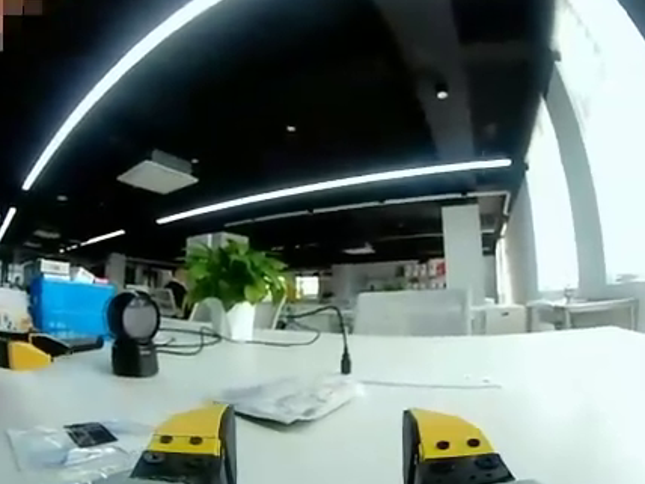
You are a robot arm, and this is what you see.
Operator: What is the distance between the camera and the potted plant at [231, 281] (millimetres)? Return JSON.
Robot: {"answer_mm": 914}
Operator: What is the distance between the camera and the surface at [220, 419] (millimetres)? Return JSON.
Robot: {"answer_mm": 86}
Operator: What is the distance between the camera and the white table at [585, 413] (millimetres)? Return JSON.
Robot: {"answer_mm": 206}
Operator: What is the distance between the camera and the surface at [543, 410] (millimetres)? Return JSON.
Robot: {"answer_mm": 248}
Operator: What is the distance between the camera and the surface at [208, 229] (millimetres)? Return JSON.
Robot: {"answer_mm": 5578}
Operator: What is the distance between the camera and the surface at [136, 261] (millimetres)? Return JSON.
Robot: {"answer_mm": 5306}
